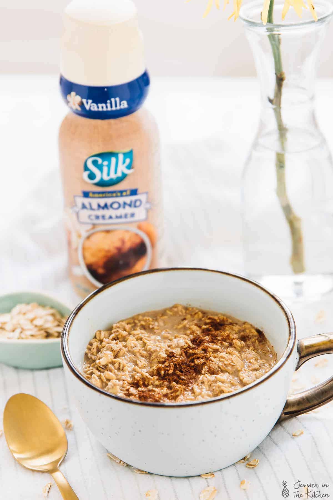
**Depth to the point at (281, 45), please. (in cm) Roughly is fine.**
66 centimeters.

**Depth to the dark rim of bowl, please. (in cm) Roughly is fine.**
53 centimeters.

**Depth to the blue label band, please. (in cm) Roughly is fine.**
68 centimeters.

**Depth to the point at (271, 156), please. (in cm) Roughly is fine.**
73 centimeters.

**Depth to the point at (104, 115), please. (in cm) Roughly is fine.**
69 centimeters.

**Depth to the point at (86, 60), please. (in cm) Roughly is fine.**
67 centimeters.

**Taking depth into account, what's the distance between the dark rim of bowl at pixel (186, 403) and the blue label band at pixel (106, 98), in cm? Roughly is fine.**
24 centimeters.

